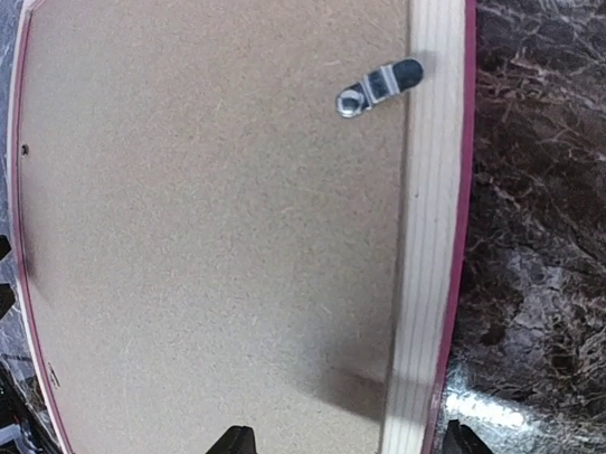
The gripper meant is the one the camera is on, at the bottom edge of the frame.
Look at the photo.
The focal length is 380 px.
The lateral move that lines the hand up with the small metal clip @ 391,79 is 0.01 m right.
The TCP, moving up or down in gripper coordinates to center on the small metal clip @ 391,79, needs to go 0.09 m up.
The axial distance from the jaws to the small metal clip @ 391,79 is 0.04 m.
